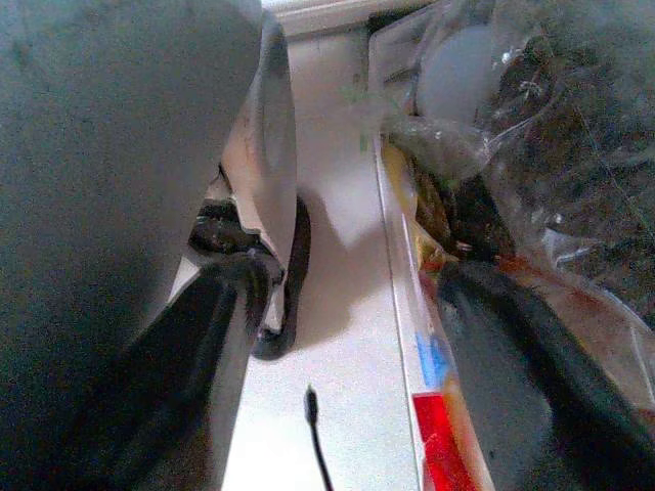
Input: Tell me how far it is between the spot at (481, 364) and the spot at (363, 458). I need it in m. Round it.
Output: 0.55 meters
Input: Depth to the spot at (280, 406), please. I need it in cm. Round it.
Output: 56 centimeters
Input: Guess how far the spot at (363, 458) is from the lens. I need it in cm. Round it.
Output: 56 centimeters
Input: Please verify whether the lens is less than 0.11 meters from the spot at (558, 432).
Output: yes
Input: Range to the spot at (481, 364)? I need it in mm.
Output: 79 millimeters
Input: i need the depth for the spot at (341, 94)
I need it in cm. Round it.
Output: 54 centimeters
